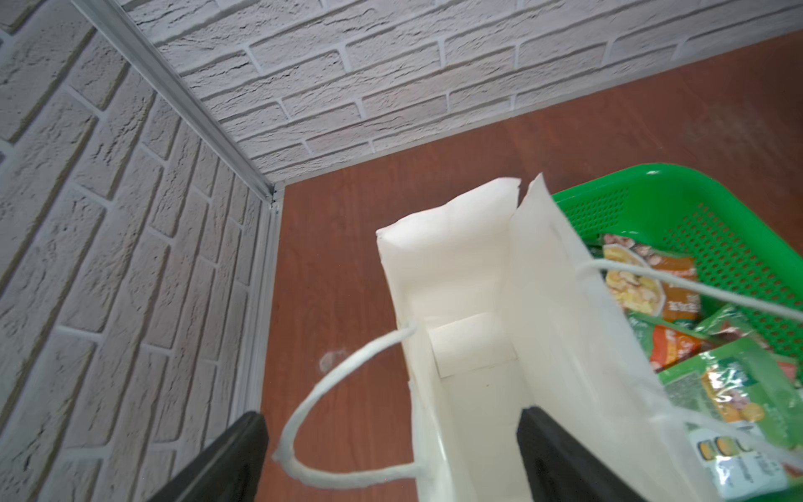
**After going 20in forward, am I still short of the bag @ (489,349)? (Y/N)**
N

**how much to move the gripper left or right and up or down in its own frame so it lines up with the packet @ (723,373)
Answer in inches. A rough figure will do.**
right by 13in and down by 6in

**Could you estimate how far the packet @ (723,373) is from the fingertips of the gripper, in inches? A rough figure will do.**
15in

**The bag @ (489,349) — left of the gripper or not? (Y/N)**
N

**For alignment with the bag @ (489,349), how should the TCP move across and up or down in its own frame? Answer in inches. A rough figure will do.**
right by 5in and down by 7in

